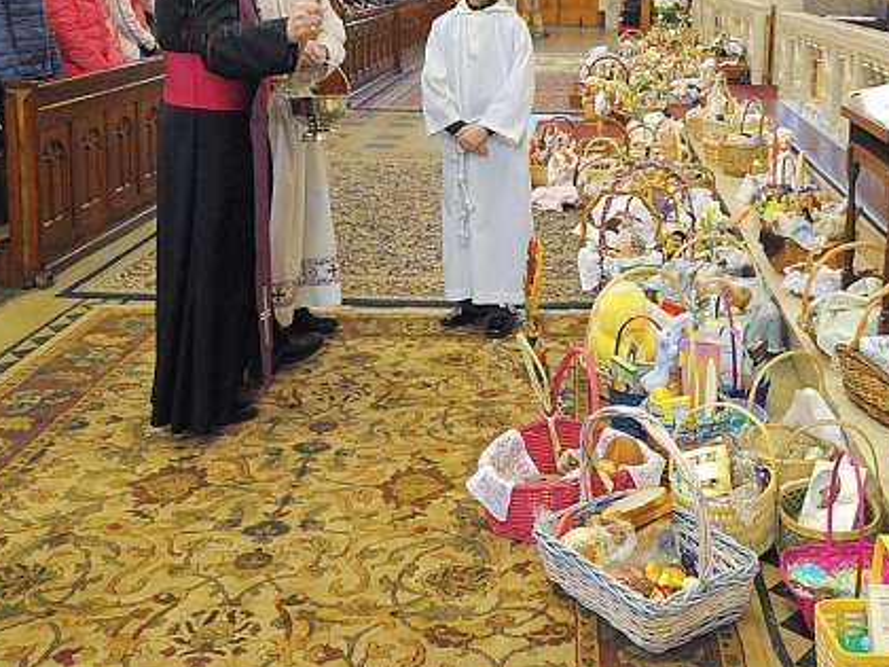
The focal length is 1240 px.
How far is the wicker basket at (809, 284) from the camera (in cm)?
437.1
